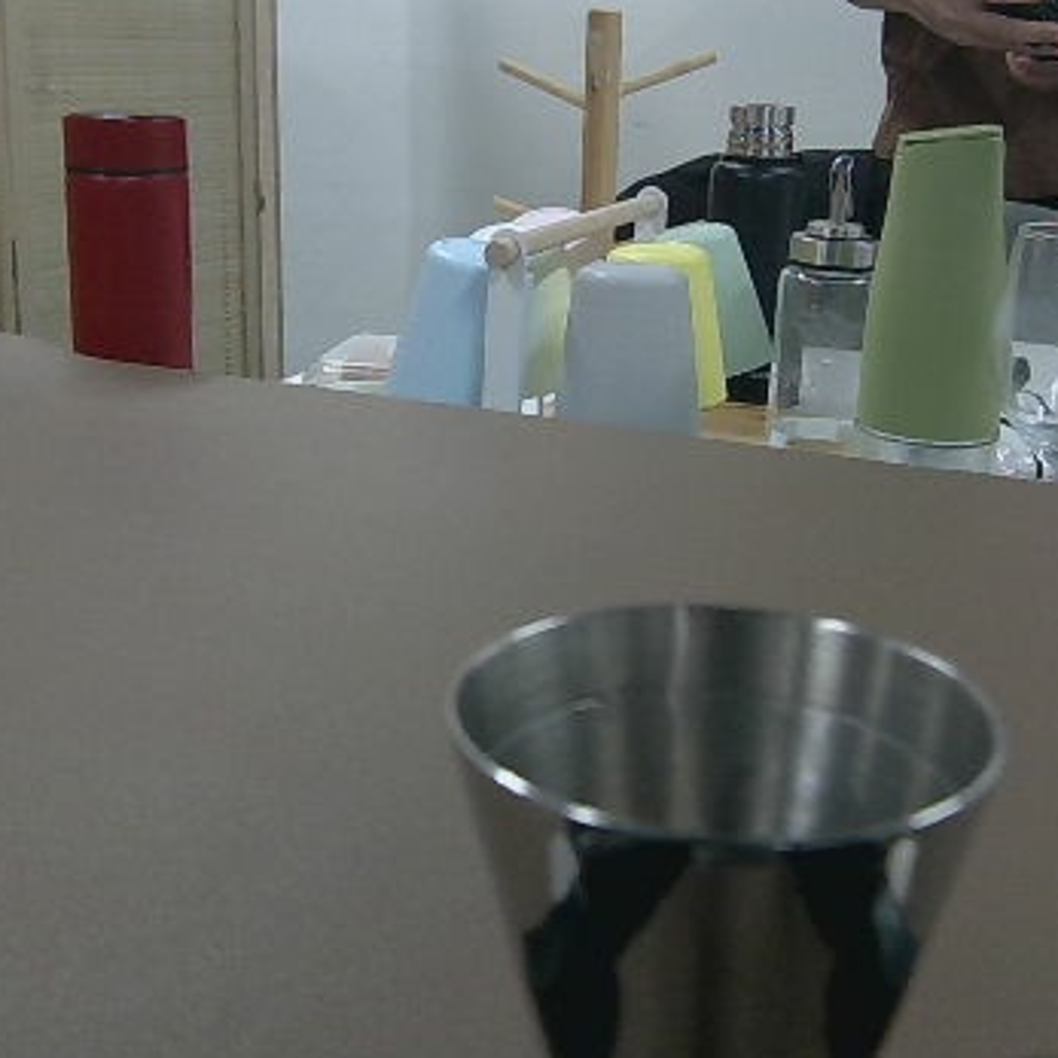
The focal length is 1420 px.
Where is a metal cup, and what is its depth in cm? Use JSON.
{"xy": [724, 797], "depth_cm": 14.4}
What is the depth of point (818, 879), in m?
0.11
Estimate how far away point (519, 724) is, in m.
0.14
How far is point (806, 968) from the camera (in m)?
0.11
